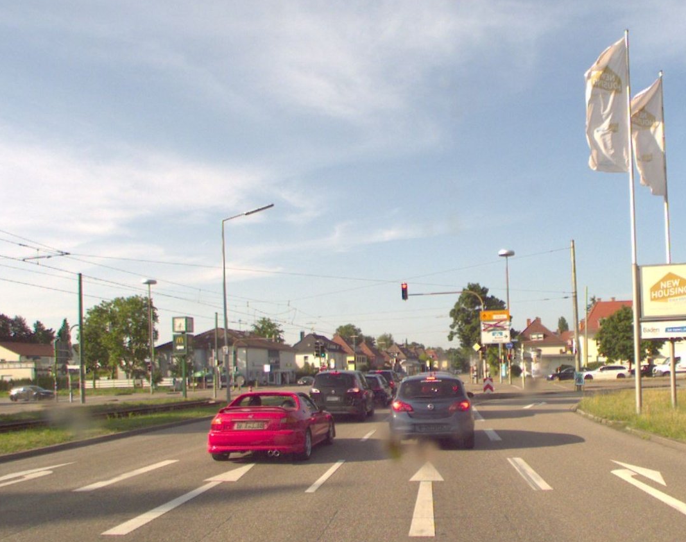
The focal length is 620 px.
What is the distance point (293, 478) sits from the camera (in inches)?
351

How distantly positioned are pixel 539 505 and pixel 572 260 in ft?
119

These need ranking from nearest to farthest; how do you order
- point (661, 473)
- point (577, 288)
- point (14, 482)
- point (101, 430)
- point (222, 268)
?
point (661, 473), point (14, 482), point (101, 430), point (222, 268), point (577, 288)

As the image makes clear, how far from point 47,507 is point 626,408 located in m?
17.3

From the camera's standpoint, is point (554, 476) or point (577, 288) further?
point (577, 288)

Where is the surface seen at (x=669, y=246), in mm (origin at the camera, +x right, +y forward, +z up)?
(10765, 19737, 795)

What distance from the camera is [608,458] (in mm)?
9997

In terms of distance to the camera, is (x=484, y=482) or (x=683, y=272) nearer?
(x=484, y=482)

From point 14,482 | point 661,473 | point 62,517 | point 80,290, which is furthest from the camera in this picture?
point 80,290

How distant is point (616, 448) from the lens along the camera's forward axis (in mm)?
11315

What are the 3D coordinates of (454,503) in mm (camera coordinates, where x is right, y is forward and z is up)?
(1305, 6808, -2653)

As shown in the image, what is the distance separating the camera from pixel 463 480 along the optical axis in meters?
8.24

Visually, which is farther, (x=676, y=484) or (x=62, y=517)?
(x=676, y=484)

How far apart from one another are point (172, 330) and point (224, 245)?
15.4m

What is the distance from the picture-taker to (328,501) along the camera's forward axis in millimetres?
7097

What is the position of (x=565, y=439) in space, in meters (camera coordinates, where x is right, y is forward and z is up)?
(4.90, 12.83, -3.63)

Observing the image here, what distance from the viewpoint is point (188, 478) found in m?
9.15

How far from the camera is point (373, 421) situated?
62.0ft

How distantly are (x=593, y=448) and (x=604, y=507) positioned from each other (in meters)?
5.41

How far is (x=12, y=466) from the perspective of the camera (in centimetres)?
1093

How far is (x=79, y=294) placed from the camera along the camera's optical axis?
50.3 metres

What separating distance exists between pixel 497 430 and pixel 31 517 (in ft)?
37.1

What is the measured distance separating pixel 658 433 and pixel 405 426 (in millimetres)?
5786
